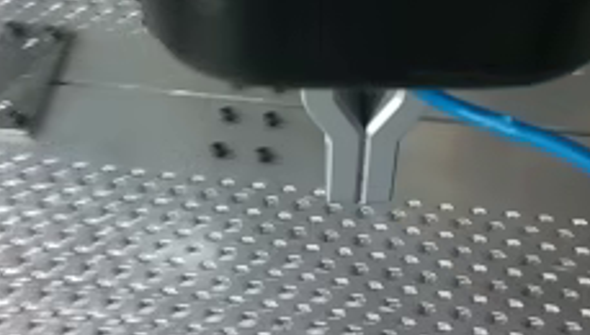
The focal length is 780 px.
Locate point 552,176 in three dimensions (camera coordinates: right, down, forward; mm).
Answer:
(164, 6, 499)

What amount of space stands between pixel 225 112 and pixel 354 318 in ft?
0.56

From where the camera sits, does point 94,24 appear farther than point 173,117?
Yes

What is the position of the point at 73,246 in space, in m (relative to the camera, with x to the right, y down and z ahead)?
(-0.135, 0.048, 0.481)

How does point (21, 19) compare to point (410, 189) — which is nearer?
point (410, 189)

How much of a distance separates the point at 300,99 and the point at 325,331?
0.17 metres

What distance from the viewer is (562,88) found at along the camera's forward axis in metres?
0.54

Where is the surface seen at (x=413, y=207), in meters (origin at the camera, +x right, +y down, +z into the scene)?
(0.075, 0.025, 0.493)

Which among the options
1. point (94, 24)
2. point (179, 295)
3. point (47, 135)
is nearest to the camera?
point (179, 295)

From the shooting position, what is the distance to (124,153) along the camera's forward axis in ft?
1.71

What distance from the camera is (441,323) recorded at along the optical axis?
17.55 inches

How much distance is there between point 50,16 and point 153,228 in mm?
209

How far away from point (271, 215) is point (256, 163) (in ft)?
0.13

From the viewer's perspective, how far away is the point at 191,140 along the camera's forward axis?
1.718 feet

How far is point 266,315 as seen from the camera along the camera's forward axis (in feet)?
1.48

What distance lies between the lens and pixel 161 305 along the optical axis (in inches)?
18.01

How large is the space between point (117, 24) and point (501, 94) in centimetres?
28.6

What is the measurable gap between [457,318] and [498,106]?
0.16m

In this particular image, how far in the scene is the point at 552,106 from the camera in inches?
20.86

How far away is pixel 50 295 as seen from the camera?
0.47 m

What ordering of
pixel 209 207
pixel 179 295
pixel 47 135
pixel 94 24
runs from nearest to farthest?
pixel 179 295 → pixel 209 207 → pixel 47 135 → pixel 94 24

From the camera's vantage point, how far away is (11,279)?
470 mm

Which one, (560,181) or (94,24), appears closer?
(560,181)
